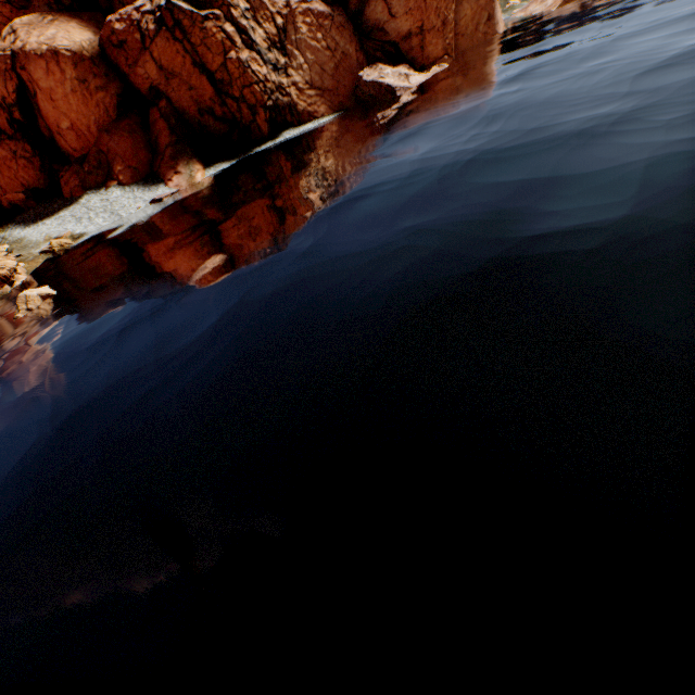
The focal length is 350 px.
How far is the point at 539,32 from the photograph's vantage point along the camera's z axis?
36750 millimetres

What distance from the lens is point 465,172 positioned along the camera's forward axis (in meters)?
15.7

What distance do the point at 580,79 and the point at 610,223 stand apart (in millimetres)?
17267

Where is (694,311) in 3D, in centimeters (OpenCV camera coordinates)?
(698, -73, 699)

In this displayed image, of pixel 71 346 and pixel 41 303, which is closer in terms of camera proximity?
pixel 71 346

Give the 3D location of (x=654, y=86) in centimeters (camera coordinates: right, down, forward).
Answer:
(1421, -1210, 1609)

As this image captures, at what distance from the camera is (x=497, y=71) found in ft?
94.6

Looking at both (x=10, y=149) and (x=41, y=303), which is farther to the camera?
(x=10, y=149)

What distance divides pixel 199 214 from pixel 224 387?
65.4 ft

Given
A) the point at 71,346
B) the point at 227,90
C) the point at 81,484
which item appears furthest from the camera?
the point at 227,90

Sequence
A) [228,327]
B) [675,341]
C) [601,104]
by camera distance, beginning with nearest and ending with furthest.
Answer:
[675,341]
[228,327]
[601,104]

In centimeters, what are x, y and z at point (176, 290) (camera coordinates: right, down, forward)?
(-791, -264, 1608)

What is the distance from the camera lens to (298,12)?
1427 inches

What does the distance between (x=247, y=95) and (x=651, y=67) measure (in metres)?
33.9

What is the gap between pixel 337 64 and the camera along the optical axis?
38.0 metres

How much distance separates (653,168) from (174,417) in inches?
650

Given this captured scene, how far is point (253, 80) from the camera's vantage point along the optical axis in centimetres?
3534

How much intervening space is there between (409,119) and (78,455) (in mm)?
28574

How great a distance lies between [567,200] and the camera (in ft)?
37.4

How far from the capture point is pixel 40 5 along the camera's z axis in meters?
39.4

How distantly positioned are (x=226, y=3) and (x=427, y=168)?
3250 cm

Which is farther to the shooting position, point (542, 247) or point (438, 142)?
point (438, 142)

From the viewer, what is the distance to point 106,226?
32.6 metres
